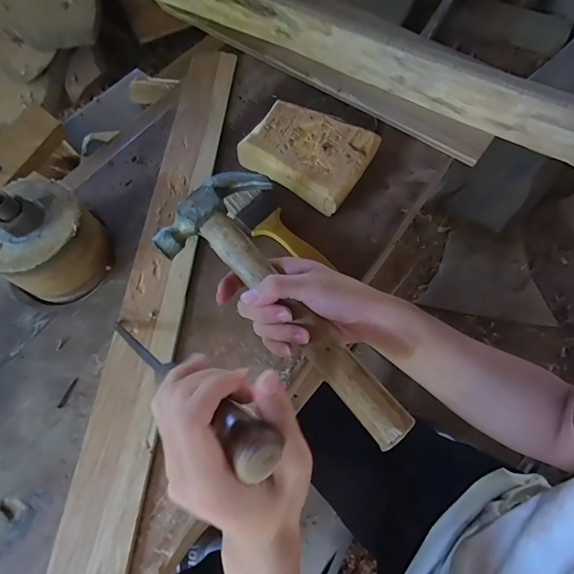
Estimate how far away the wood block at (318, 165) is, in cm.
43.9
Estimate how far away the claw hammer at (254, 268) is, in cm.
33.4
